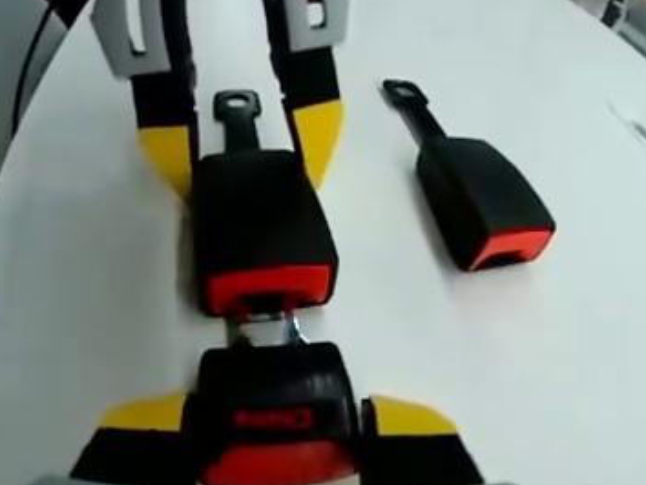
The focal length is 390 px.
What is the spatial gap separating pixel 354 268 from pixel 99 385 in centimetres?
11.6

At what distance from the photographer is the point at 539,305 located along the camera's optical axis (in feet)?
0.561

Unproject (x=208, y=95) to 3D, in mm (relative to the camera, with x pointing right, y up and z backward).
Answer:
(-72, 96, -229)

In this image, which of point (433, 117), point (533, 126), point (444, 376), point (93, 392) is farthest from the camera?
point (533, 126)

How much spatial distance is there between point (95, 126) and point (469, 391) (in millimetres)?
247

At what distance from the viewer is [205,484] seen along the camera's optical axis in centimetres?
9.7

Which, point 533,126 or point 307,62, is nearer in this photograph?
point 307,62

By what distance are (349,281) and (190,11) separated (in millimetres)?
319

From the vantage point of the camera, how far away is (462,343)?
154 millimetres

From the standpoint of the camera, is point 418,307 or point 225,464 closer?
point 225,464

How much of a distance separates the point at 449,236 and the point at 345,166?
0.221 feet

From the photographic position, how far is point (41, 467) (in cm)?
9.5

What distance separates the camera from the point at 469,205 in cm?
16.3

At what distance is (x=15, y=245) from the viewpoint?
0.475ft

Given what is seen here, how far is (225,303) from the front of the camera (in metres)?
0.131

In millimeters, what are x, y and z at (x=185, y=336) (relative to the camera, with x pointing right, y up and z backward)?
(-52, -37, -139)

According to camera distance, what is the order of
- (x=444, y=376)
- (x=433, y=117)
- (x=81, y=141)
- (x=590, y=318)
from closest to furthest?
(x=444, y=376)
(x=590, y=318)
(x=81, y=141)
(x=433, y=117)

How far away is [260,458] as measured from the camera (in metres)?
0.098

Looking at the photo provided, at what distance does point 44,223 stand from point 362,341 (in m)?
0.161

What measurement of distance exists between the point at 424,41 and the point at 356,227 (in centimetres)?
25.5

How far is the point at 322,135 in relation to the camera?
0.156m

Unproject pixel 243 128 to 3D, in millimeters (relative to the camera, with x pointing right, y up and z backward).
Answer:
(-43, 64, -205)

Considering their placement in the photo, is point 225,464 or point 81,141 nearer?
point 225,464
